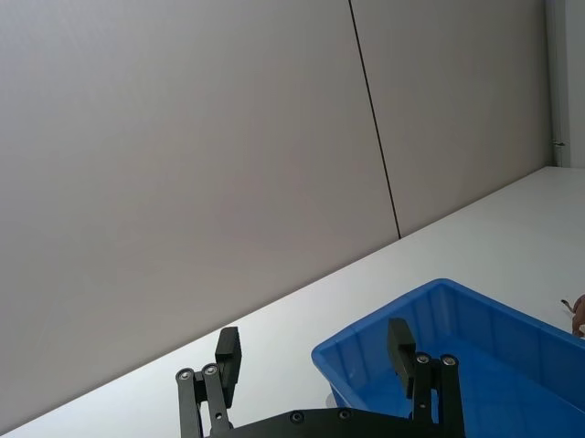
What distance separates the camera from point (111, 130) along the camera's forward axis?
0.464 meters

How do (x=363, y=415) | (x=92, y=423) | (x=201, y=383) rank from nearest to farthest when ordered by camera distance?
(x=363, y=415) < (x=201, y=383) < (x=92, y=423)

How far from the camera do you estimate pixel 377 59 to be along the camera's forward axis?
0.595 meters

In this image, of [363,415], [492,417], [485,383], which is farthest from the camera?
[485,383]

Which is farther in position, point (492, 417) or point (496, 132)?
point (496, 132)

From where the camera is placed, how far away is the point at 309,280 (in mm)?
626

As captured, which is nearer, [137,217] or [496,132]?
[137,217]

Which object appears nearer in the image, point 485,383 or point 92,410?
point 485,383

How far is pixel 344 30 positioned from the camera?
1.847 feet

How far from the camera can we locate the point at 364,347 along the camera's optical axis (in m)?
0.371

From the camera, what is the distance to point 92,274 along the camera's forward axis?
0.486 m

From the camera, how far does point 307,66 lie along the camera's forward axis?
1.809 ft

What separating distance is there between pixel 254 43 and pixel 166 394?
1.613 feet

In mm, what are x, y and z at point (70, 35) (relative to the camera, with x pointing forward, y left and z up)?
(429, 268, 215)

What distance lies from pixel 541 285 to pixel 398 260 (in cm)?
20.6

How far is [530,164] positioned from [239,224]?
66.1cm

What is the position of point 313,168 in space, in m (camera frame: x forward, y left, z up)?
(0.588, -0.031, 0.074)

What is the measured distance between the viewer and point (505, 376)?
0.341m

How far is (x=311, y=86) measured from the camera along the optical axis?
56.0cm

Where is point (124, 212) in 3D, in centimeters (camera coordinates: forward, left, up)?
(48.8, 23.0, 0.2)

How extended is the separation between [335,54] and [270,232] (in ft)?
0.983

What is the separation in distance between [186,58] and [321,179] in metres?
0.269

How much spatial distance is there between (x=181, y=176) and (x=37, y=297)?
0.242 meters
